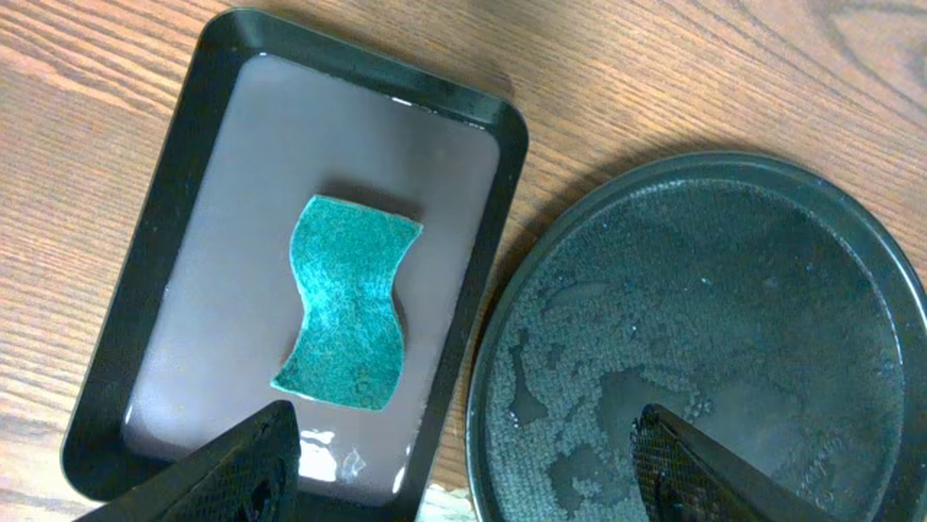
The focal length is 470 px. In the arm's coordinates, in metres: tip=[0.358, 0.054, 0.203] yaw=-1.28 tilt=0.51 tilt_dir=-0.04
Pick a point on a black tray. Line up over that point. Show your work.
Black tray: at (105, 469)
Going straight down, the gripper lands at: (405, 322)
Offset right in the picture ≈ -0.164 m
Offset up in the picture ≈ -0.077 m
Picture right, in the arm's axes = (cos(yaw), sin(yaw)) = (cos(-1.28), sin(-1.28)) = (0.287, -0.958)
Picture up, in the arm's axes = (-sin(yaw), cos(yaw)) = (0.958, 0.287)
Move = offset right × picture right + offset up × picture up = -0.164 × (0.287, -0.958) + (-0.077) × (0.958, 0.287) = (-0.121, 0.135) m
Target = tip + move = (0.358, 0.054) + (-0.121, 0.135) = (0.237, 0.189) m
Length of the move = √((-0.121)² + 0.135²) = 0.181 m
Lined up before the move (within 0.02 m)? 0.181 ≥ 0.02, so no
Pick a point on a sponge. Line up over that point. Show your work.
Sponge: at (352, 239)
Going straight down, the gripper lands at: (405, 322)
Offset right in the picture ≈ -0.032 m
Offset up in the picture ≈ 0.050 m
Picture right, in the arm's axes = (cos(yaw), sin(yaw)) = (cos(-1.28), sin(-1.28)) = (0.287, -0.958)
Picture up, in the arm's axes = (-sin(yaw), cos(yaw)) = (0.958, 0.287)
Move = offset right × picture right + offset up × picture up = -0.032 × (0.287, -0.958) + 0.050 × (0.958, 0.287) = (0.039, 0.045) m
Target = tip + move = (0.358, 0.054) + (0.039, 0.045) = (0.397, 0.099) m
Length of the move = √(0.039² + 0.045²) = 0.060 m
Lined up before the move (within 0.02 m)? 0.060 ≥ 0.02, so no
